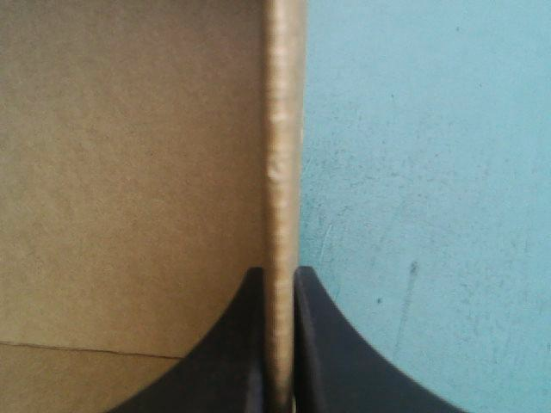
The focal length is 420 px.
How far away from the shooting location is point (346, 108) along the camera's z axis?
36.2cm

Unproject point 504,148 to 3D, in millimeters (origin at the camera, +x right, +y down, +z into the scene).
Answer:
(188, -31, 352)

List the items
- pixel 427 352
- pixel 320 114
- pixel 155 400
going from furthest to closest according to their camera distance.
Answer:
pixel 320 114 → pixel 427 352 → pixel 155 400

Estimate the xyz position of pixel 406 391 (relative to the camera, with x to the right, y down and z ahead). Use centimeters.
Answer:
(2.0, 3.1, 6.5)

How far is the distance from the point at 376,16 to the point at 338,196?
0.543 ft

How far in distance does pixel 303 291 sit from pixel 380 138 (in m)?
0.276

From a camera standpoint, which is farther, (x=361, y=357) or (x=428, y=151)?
(x=428, y=151)

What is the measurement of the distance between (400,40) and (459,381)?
278 millimetres

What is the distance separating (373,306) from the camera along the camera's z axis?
32.9cm

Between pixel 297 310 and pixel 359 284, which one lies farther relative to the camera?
pixel 359 284

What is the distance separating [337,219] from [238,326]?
0.864ft

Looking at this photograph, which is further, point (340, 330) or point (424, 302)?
point (424, 302)

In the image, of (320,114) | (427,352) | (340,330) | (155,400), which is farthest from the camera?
(320,114)

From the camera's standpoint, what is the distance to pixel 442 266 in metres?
0.334

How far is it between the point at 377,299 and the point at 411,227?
63mm

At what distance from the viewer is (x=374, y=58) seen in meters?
0.370

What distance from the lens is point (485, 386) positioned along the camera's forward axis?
31.6 centimetres

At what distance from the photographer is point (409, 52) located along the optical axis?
37.1cm

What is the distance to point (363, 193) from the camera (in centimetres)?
34.7

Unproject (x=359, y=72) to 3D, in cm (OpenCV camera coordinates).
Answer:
(7.3, -9.8, 36.8)

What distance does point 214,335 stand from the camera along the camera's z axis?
83mm

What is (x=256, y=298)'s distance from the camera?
0.324ft
